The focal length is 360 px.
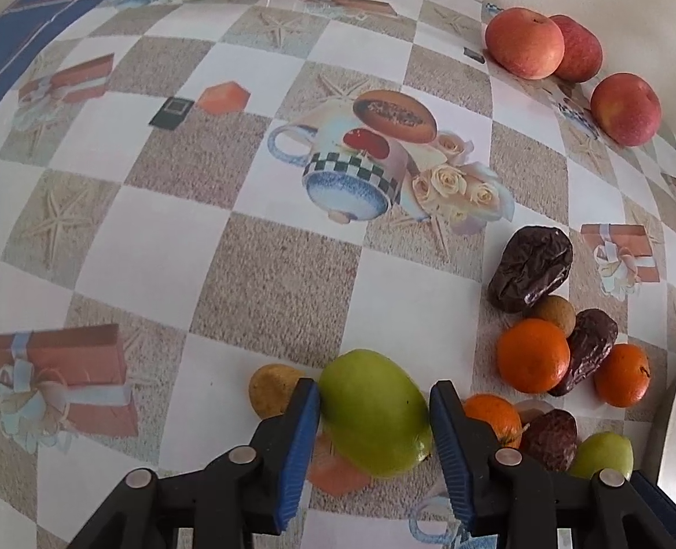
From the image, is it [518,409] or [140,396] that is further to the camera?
[518,409]

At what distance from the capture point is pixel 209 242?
0.519 ft

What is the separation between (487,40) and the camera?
0.24 metres

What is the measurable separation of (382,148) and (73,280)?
7.00 inches

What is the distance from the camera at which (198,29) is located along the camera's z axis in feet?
0.67

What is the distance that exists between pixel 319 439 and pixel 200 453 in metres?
0.05

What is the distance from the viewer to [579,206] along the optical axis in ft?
0.68

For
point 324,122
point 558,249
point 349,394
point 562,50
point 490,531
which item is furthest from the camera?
point 562,50

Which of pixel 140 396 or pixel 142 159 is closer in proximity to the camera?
pixel 140 396

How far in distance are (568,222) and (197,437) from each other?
24.9 cm

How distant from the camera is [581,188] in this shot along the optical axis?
0.21m

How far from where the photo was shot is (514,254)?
16.5 cm

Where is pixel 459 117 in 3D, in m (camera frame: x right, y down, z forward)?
(0.079, -0.106, 0.210)

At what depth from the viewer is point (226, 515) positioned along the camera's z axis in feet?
0.19

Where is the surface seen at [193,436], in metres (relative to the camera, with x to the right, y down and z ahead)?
(-0.062, 0.066, 0.128)

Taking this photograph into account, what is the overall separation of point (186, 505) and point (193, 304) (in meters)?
0.10

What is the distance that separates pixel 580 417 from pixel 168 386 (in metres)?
0.22

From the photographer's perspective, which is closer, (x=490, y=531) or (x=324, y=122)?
(x=490, y=531)

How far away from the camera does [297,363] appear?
5.80 inches

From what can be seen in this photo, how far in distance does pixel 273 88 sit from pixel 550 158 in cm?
19.6

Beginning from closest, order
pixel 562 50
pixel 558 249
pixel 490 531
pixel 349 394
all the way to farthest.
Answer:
pixel 490 531 < pixel 349 394 < pixel 558 249 < pixel 562 50

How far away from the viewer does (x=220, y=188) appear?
16.9 cm

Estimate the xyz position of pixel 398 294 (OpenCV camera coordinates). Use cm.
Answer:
(2.8, 1.0, 16.6)
